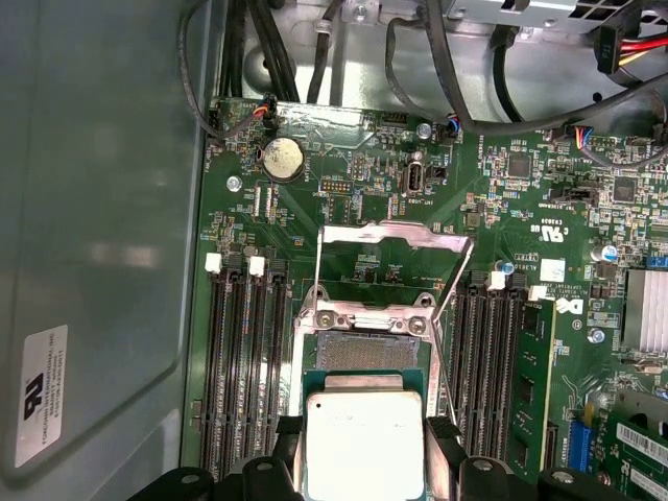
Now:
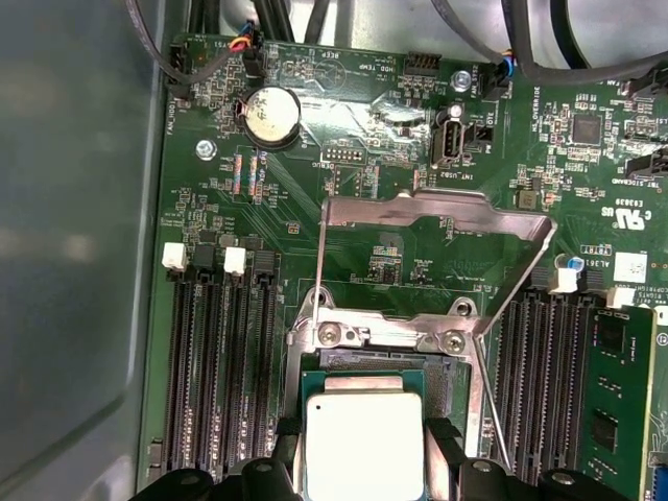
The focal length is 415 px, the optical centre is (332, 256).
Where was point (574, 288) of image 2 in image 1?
[503, 286]
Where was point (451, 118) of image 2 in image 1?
[414, 161]
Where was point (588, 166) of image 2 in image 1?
[520, 194]
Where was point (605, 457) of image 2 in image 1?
[527, 409]
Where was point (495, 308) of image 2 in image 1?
[442, 301]
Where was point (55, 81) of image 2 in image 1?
[148, 153]
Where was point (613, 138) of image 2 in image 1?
[539, 173]
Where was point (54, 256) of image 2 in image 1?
[144, 264]
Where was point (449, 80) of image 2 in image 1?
[415, 130]
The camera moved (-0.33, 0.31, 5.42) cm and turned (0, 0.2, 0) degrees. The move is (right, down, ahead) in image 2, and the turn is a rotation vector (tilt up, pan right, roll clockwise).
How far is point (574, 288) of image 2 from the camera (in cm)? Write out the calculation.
Same point in image 1: (503, 286)
Lens distortion: small
With the camera's turn undone = (503, 286) rotated by (0, -0.2, 0) degrees = (501, 286)
Disparity in x = 501 − 574 = -73 px
Pixels from centre = 501 − 332 = 169 px
Depth = (focal length × move right − pixels from centre × move ahead) / disparity = (415 × (-0.33) − 169 × 5.42) / (-73) = (-136.95 − 915.98) / (-73) = -1052.93 / (-73) = 14.4 cm
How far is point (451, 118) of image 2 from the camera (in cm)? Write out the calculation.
Same point in image 1: (414, 161)
Lens distortion: small
With the camera's turn undone = (414, 161) rotated by (0, -0.2, 0) degrees = (412, 161)
Disparity in y = 161 − 118 = 43 px
Pixels from centre = 161 − 256 = -95 px
Depth = (focal length × move down − pixels from centre × move ahead) / disparity = (415 × 0.31 − (-95) × 5.42) / 43 = (128.65 − (-514.9)) / 43 = 643.55 / 43 = 15.0 cm
